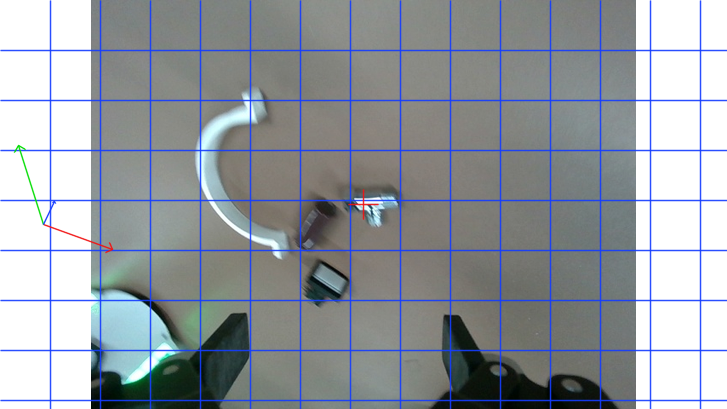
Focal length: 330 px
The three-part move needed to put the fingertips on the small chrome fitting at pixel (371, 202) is 2 cm to the right, 5 cm up and 20 cm forward.
